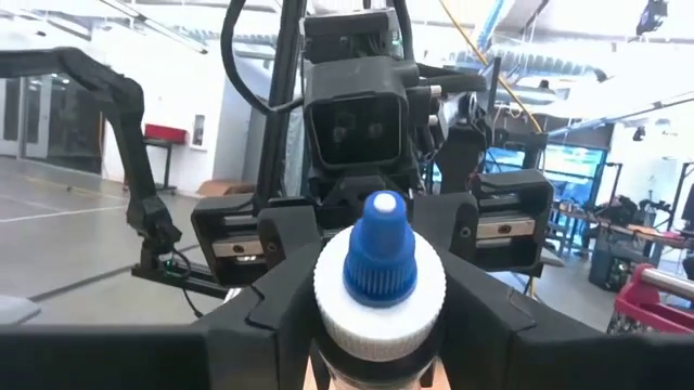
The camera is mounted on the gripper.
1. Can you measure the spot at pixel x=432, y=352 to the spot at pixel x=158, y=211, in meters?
~0.750 meters
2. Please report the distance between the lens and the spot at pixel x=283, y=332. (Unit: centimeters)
~6.6 centimeters
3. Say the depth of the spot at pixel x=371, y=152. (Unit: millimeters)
~182 millimeters
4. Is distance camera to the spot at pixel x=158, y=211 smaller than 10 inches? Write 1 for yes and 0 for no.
0
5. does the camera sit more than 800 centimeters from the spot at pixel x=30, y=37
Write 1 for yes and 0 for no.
0
